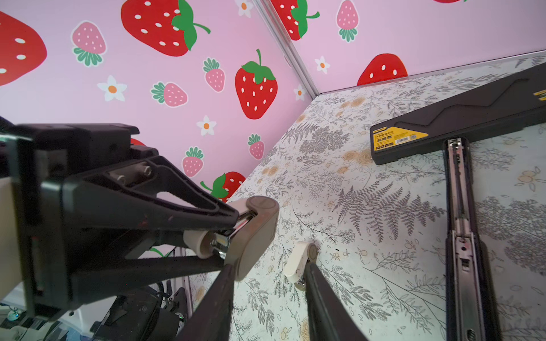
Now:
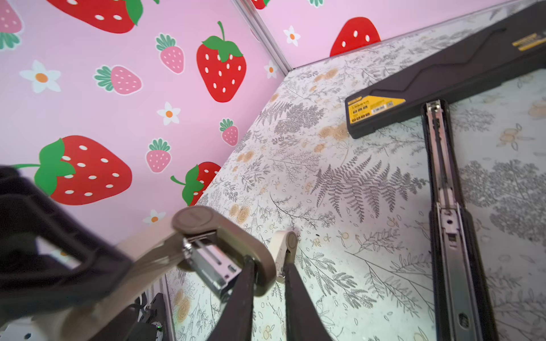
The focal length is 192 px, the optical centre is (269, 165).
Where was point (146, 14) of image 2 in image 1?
[199, 42]
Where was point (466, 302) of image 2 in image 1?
[474, 322]
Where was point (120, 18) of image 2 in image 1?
[178, 44]
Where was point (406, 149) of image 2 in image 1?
[427, 179]
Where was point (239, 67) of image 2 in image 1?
[271, 89]
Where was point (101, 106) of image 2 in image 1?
[153, 115]
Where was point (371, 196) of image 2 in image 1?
[391, 219]
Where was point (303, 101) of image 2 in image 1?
[329, 124]
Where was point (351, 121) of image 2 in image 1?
[375, 148]
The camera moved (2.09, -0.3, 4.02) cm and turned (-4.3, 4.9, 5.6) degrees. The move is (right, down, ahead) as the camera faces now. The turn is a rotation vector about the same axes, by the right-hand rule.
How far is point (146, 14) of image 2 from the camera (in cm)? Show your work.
In image 1: (199, 42)
Lens distortion: small, but non-square pixels can throw off triangulation
Depth by eye ≈ 51.0 cm
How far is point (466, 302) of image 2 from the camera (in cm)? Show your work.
In image 1: (474, 322)
Lens distortion: small, but non-square pixels can throw off triangulation
Depth by eye ≈ 14.2 cm
